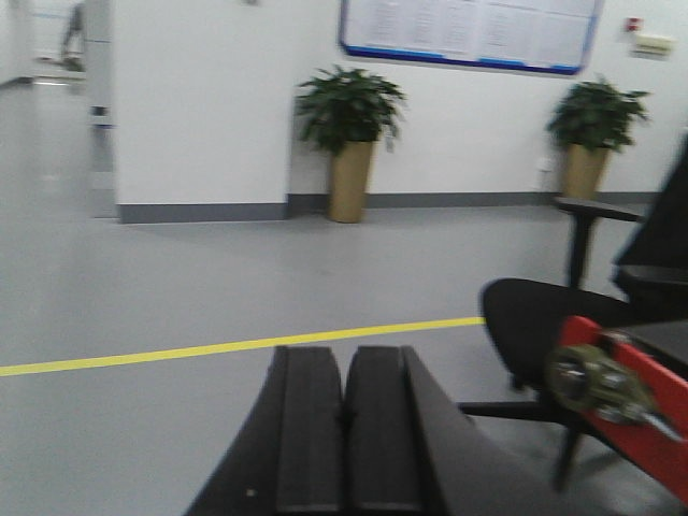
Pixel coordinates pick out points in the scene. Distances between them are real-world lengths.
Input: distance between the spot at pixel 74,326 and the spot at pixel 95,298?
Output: 0.21 metres.
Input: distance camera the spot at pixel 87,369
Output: 1.70 metres.
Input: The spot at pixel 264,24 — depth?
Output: 2.73 metres.
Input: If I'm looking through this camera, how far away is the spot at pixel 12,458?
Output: 1.28 metres.
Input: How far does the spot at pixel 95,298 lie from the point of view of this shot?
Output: 2.02 metres.
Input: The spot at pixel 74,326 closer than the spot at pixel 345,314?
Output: Yes.
